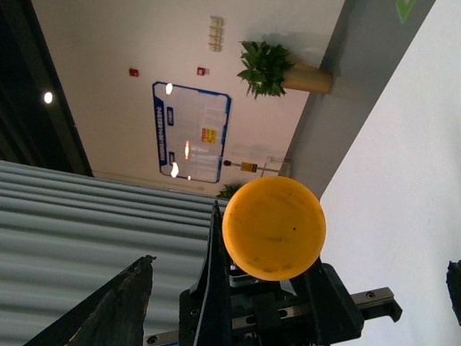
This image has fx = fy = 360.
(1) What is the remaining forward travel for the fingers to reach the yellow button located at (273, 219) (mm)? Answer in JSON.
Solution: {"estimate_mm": 31}
